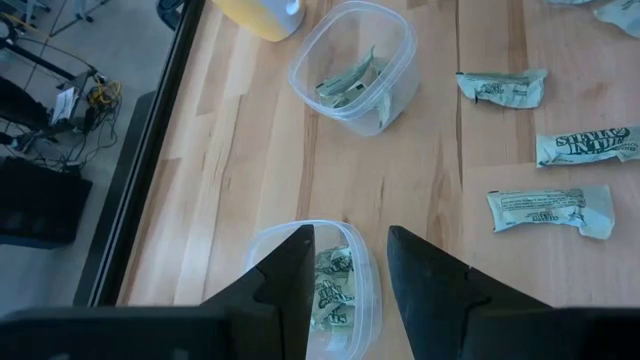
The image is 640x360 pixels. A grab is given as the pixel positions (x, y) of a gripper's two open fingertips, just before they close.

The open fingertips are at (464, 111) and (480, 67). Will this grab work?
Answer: Yes

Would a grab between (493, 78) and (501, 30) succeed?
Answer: No

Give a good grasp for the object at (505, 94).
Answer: [[484, 124], [501, 57]]

